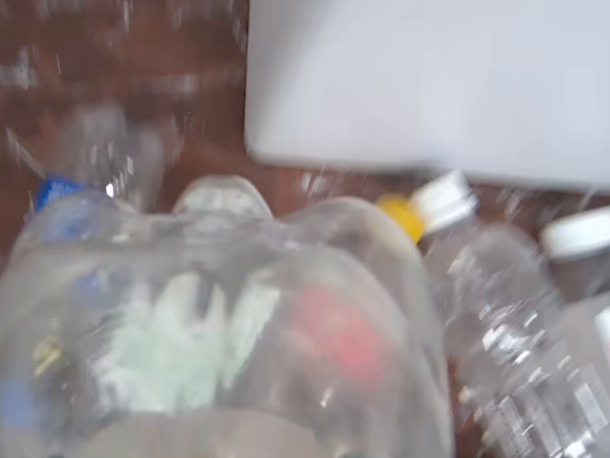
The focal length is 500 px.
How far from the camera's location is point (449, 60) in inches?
7.93

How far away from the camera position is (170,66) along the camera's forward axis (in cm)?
31.7

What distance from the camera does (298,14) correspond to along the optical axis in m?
0.187

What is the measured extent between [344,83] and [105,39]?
0.595 ft

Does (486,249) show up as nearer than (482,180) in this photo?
Yes

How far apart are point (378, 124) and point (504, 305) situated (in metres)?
0.108

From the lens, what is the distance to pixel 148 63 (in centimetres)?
31.3

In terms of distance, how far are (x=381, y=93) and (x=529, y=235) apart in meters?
0.186

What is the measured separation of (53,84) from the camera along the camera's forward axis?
293mm

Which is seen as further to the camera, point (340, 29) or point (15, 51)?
point (15, 51)

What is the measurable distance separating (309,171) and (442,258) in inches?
3.66

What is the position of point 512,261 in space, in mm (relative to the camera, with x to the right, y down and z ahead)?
(104, 15, 292)

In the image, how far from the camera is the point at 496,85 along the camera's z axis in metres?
0.224

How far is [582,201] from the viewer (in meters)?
0.384

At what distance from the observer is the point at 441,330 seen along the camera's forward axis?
0.305 meters

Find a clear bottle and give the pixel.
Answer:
(199, 402)

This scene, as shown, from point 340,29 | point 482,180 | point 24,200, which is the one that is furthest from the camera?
point 482,180

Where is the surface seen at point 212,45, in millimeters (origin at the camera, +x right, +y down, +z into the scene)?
(-64, -116, 328)
